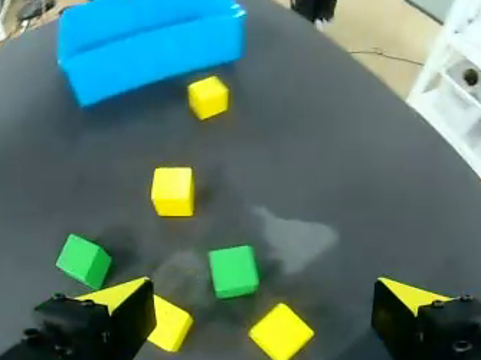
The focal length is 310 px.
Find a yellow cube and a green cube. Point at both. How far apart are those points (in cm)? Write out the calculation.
Yellow cube: at (282, 331), depth ≈ 17.8 cm
Green cube: at (234, 272), depth ≈ 19.8 cm
Offset across the image ≈ 4.8 cm
Depth offset = 19.8 - 17.8 = 2.0 cm
Total distance = √(offset across the image² + depth offset²) = √(4.8² + 2.0²) = 5.2 cm
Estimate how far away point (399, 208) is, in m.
0.28
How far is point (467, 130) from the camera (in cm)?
120.7
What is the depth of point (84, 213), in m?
0.23
